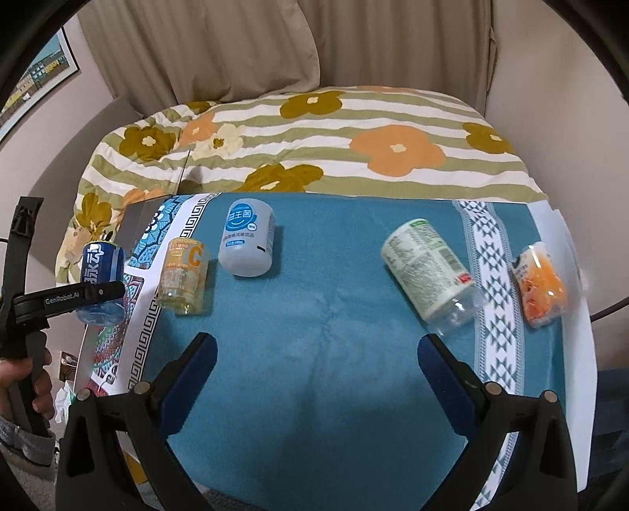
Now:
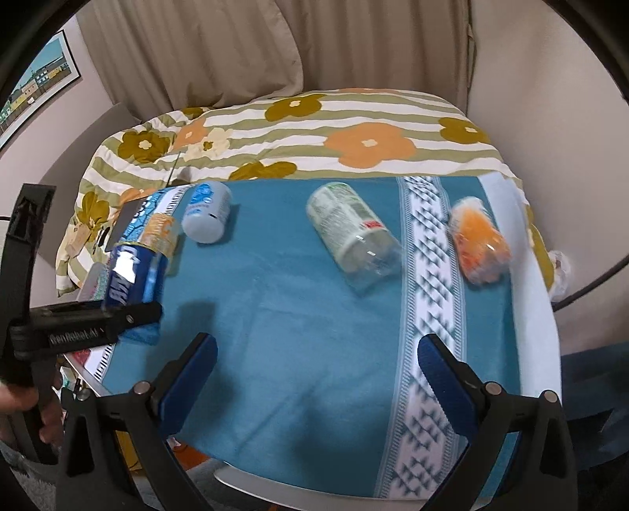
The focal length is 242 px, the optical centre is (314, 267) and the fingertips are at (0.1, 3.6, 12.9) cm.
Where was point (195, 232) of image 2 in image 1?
[236, 266]
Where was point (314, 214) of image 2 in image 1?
[394, 257]
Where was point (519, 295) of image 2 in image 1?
[569, 339]
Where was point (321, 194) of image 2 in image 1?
[404, 234]
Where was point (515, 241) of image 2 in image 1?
[568, 284]
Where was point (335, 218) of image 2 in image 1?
[425, 268]
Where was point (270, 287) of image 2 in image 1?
[339, 337]
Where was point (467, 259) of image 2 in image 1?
[534, 307]
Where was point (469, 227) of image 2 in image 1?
[537, 274]
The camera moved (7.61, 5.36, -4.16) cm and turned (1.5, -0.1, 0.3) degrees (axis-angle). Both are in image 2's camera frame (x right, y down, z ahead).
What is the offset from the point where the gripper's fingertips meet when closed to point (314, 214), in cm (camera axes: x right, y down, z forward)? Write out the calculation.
In image 1: (394, 257)
Lens distortion: small
Without the rotation = (394, 257) rotated by (-1.5, 0.1, -0.3) degrees = (394, 263)
Shift in x = 394 − 314 = 80 px
Pixels from centre = 394 − 314 = 80 px
Depth = (focal length × move right − pixels from centre × move ahead) / shift = (242 × 7.61 − 80 × (-4.16)) / 80 = (1841.62 − (-332.8)) / 80 = 2174.42 / 80 = 27.2 cm
Right of the camera = (x − centre x) × depth / focal length = (314 − 314) × 27.2 / 242 = 0.0 cm
Down from the camera = (y − centre y) × depth / focal length = (214 − 267) × 27.2 / 242 = -6.0 cm
From the fingertips = (right, down, depth) − fingertips = (0.0, -6.0, 27.2) − (0.1, 3.6, 12.9) = (-0.1, -9.6, 14.3) cm
Between the fingers? no
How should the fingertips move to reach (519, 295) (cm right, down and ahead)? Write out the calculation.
In image 1: (569, 339)
Lens distortion: too large to triangulate
Depth ≈ 18.2 cm
Right of the camera ≈ 21.1 cm
Down from the camera ≈ 2.9 cm
From the fingertips = (right, down, depth) − fingertips = (21.1, 2.9, 18.2) − (0.1, 3.6, 12.9) = (21.0, -0.7, 5.3) cm
Between the fingers? no
